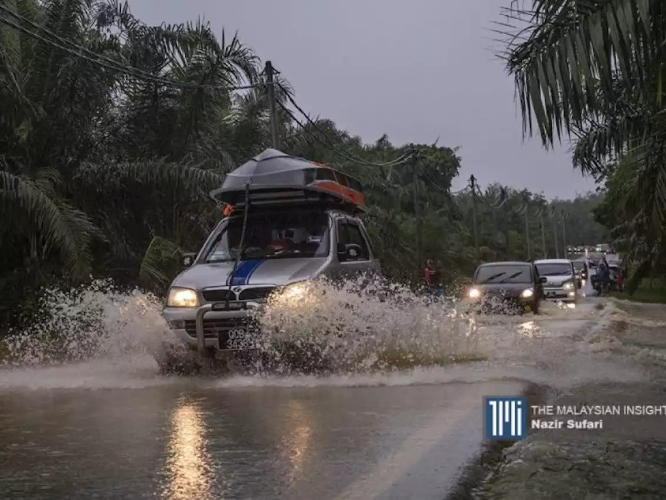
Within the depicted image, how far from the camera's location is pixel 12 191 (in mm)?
15317

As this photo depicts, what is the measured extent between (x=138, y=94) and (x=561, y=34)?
591 inches

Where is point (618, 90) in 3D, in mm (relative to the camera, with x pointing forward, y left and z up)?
(8168, -2759, 1546)

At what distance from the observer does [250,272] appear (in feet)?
30.1

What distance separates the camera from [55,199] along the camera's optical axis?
16154 millimetres

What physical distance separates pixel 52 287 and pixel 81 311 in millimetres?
3341

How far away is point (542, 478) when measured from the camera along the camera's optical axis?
468 cm

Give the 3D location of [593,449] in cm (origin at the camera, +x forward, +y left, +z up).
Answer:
(528, -163, -125)

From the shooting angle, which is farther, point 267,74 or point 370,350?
point 267,74

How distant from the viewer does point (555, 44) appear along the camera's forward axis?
6.40 metres

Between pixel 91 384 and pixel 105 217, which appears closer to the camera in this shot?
pixel 91 384

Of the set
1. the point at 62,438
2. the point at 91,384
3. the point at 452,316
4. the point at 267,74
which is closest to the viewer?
the point at 62,438

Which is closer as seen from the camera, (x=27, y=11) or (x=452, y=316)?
(x=452, y=316)

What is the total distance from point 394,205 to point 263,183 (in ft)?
117

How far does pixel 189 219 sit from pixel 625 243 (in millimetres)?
20148

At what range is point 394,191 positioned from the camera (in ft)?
150

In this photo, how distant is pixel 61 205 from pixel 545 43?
11.8 m

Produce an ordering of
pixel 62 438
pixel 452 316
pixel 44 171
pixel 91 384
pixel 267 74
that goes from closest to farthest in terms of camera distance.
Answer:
pixel 62 438, pixel 91 384, pixel 452 316, pixel 44 171, pixel 267 74

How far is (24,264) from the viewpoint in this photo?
1709 cm

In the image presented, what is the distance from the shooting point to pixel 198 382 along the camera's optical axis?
8807 millimetres

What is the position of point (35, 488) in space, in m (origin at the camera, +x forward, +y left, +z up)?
(4.73, 1.69, -1.35)

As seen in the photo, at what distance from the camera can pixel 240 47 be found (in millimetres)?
20249

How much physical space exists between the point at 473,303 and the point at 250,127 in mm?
8304
